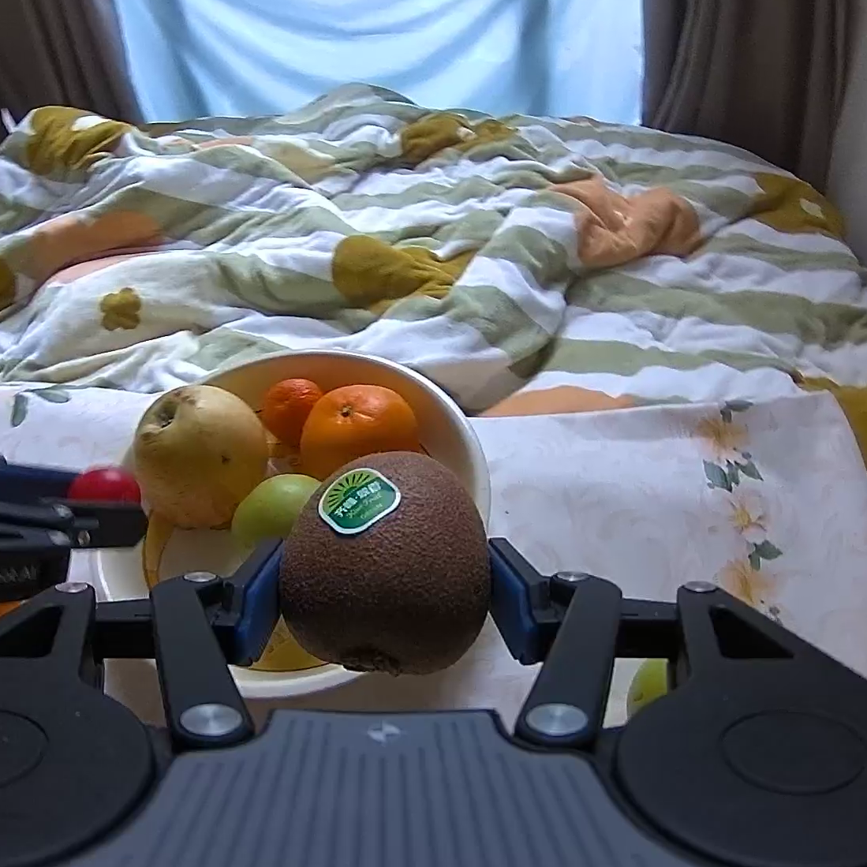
Operator: I'd like to know the width of the brown kiwi.
Robot: about 44 millimetres
Operator: Give me the range from the camera to the green fruit @ (265, 514).
Robot: about 242 millimetres
Operator: What distance separates the brown kiwi from the camera?
Robot: about 110 millimetres
